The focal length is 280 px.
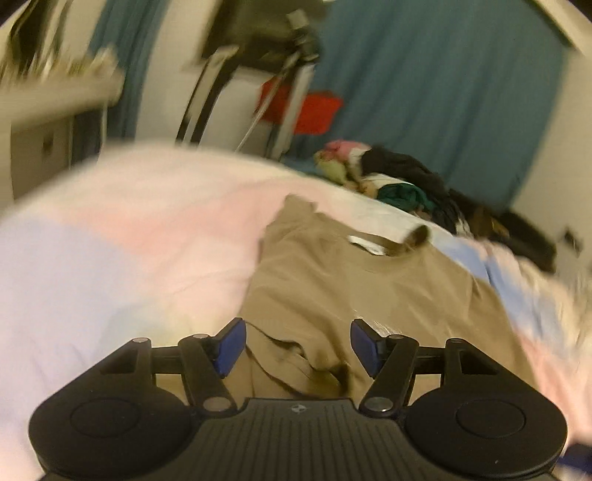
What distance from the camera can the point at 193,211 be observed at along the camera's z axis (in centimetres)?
29.1

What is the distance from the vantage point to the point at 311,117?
111.1cm

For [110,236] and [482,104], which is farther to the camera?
[482,104]

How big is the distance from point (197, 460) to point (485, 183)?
2.056 meters

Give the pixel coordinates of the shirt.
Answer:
(355,292)

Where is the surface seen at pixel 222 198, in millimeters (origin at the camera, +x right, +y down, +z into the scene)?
(-99, -75, 335)

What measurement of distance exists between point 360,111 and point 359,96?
89 millimetres

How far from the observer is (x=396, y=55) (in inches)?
45.51

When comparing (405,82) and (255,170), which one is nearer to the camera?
(255,170)

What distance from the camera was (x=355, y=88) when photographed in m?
1.287

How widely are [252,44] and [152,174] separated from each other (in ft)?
5.370

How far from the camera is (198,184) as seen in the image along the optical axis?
34.5 centimetres

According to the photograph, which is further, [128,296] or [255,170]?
[255,170]

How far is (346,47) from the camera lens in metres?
1.155

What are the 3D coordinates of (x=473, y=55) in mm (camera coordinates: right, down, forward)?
(1026, -1210, 1070)

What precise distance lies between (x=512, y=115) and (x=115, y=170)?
6.789ft

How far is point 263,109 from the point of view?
1.064 m

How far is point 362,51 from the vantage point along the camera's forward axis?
1.164 meters
